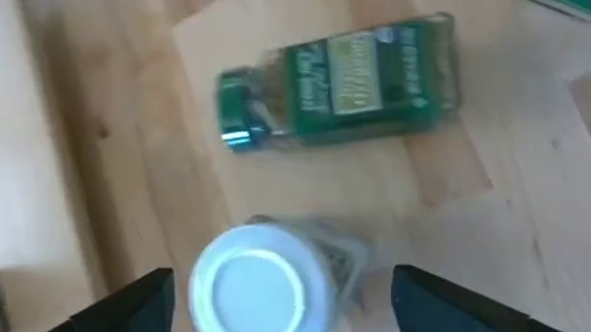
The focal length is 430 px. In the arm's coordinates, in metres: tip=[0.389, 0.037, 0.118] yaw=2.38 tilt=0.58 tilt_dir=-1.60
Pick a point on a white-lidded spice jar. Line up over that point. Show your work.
White-lidded spice jar: at (279, 269)
Going straight down, the gripper lands at: (303, 278)
Gap right in the picture: about -0.008 m
Gap up in the picture: about 0.002 m
Picture right, in the arm's axes = (cos(yaw), sin(yaw)) = (cos(2.38), sin(2.38)) = (-0.724, 0.690)
Picture up, in the arm's axes = (-sin(yaw), cos(yaw)) = (-0.690, -0.724)
Move = gap right * picture right + gap up * picture up = -0.008 * (-0.724, 0.690) + 0.002 * (-0.690, -0.724) = (0.004, -0.007) m
Goal = tip + move = (0.389, 0.037) + (0.004, -0.007) = (0.393, 0.030) m
Length of the move = sqrt(0.004^2 + (-0.007)^2) = 0.008 m
Lined up before moving (within 0.02 m)? 0.008 < 0.02, so yes
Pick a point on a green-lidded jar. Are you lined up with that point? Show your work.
Green-lidded jar: at (362, 84)
Going straight down, the gripper lands at: (303, 278)
Gap right in the picture: about 0.008 m
Gap up in the picture: about 0.077 m
Picture right, in the arm's axes = (cos(yaw), sin(yaw)) = (cos(2.38), sin(2.38)) = (-0.724, 0.690)
Picture up, in the arm's axes = (-sin(yaw), cos(yaw)) = (-0.690, -0.724)
Move = gap right * picture right + gap up * picture up = 0.008 * (-0.724, 0.690) + 0.077 * (-0.690, -0.724) = (-0.059, -0.050) m
Goal = tip + move = (0.389, 0.037) + (-0.059, -0.050) = (0.330, -0.013) m
Length of the move = sqrt((-0.059)^2 + (-0.050)^2) = 0.077 m
Lined up (within 0.02 m)? 0.077 >= 0.02, so no
